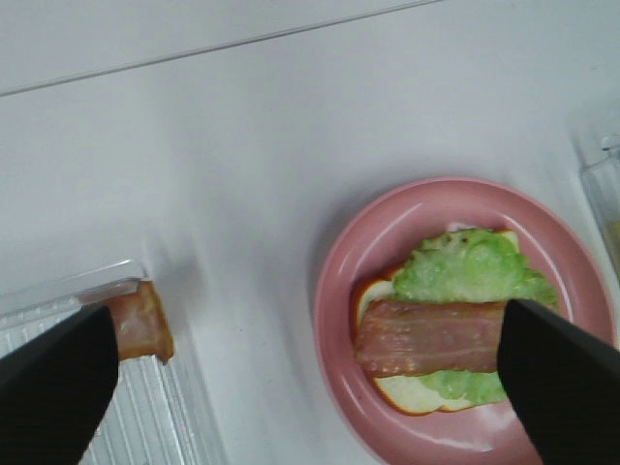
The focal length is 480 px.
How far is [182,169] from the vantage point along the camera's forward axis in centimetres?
34.5

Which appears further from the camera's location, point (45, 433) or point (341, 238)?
point (341, 238)

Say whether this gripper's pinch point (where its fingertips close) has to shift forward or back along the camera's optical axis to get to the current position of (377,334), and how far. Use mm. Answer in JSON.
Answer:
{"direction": "forward", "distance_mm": 192}

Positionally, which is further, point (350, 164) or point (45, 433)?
point (350, 164)

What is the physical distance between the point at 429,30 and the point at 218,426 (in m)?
0.333

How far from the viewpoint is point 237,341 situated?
332 mm

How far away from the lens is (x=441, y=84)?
1.235 feet

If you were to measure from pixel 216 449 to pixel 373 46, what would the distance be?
1.026ft

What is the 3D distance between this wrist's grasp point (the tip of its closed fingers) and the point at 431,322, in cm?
21.3

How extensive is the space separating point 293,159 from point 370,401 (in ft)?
0.584

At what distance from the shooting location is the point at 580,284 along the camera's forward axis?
342 mm

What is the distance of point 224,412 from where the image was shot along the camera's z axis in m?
0.324

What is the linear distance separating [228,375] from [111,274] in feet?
0.337

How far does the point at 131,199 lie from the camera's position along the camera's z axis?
13.33 inches

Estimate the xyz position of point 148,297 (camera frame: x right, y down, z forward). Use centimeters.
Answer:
(-8.4, 4.6, 25.3)

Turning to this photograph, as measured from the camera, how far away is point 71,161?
33.8 centimetres

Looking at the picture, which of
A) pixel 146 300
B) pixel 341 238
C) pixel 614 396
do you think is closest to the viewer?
pixel 614 396

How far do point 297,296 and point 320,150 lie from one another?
10.9 centimetres

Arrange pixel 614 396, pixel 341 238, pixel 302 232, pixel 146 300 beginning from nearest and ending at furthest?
pixel 614 396 → pixel 146 300 → pixel 341 238 → pixel 302 232

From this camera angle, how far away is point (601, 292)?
1.092ft

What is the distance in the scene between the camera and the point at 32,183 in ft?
1.092

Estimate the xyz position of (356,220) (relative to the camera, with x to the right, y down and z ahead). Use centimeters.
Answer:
(3.2, 0.6, 32.1)

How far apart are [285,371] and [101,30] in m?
0.279

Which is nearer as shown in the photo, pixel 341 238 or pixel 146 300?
pixel 146 300

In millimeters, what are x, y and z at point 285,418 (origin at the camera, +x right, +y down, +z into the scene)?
(-16, 142, 328)

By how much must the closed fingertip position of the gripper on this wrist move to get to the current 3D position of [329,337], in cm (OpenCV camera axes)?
(1.5, 5.3, 20.1)

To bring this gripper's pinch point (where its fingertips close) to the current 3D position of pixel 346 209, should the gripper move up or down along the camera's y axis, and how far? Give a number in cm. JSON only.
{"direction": "up", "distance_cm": 3.3}
